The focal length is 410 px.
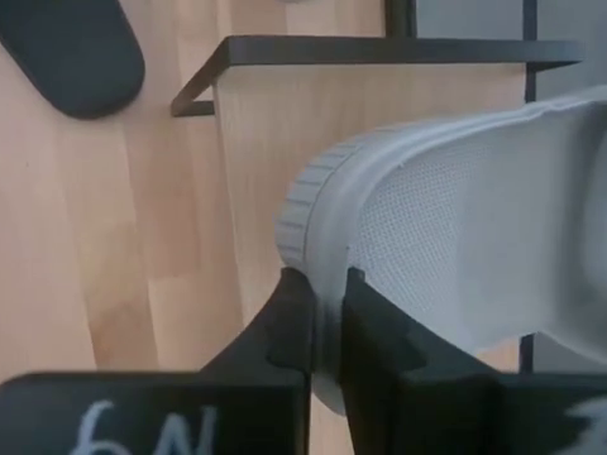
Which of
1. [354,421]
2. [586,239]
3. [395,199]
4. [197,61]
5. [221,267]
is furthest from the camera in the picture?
[221,267]

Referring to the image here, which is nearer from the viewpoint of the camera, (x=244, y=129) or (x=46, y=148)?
(x=244, y=129)

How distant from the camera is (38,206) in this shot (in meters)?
0.282

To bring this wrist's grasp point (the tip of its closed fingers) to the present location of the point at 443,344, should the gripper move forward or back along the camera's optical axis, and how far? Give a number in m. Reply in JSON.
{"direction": "back", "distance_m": 0.042}

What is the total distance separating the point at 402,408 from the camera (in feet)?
0.166

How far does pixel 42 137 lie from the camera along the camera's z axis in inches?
10.90

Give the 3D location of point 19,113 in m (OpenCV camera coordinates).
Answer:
(-0.197, -0.079, 0.269)

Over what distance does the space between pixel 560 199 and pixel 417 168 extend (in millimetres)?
78

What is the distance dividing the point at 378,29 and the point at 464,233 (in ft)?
0.974

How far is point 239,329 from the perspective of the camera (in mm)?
364

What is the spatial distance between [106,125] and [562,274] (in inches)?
11.61

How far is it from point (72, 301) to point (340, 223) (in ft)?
0.924

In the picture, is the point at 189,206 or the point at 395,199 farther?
the point at 189,206

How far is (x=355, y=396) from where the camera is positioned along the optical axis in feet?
0.226

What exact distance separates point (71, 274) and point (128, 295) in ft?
0.147

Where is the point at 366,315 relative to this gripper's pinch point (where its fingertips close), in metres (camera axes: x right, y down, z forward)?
(0.009, -0.002, -0.031)

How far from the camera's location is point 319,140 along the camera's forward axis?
0.689 feet

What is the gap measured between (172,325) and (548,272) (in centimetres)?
27.2

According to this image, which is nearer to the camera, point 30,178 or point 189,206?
point 30,178

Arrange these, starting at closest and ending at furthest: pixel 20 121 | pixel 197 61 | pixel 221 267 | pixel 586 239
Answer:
pixel 586 239
pixel 20 121
pixel 197 61
pixel 221 267

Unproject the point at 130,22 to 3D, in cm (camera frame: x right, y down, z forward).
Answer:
(-12.7, -15.1, 29.2)

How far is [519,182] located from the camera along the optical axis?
0.520 ft

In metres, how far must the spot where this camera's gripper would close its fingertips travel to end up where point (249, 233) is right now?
0.099

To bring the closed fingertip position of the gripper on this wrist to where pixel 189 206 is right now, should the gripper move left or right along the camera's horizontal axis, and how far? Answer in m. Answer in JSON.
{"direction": "left", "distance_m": 0.096}

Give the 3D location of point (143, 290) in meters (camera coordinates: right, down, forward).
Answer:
(-0.129, 0.050, 0.323)

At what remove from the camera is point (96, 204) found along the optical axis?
298mm

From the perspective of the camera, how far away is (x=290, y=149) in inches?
8.05
